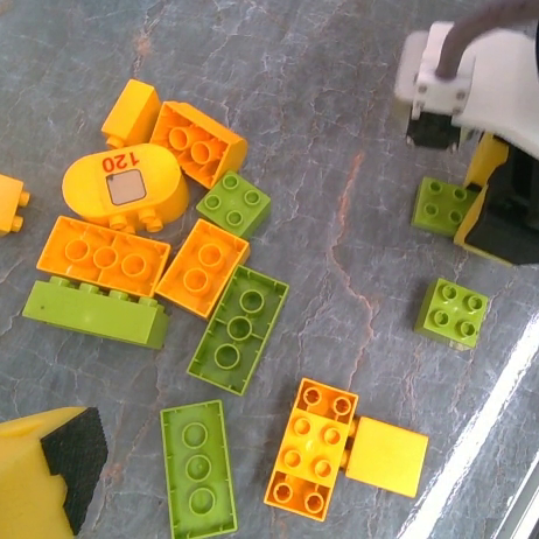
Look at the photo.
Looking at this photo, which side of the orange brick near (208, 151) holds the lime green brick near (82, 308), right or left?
left
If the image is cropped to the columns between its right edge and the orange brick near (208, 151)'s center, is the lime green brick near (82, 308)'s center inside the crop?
no
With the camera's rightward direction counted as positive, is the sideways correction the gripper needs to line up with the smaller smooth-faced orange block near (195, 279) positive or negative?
negative
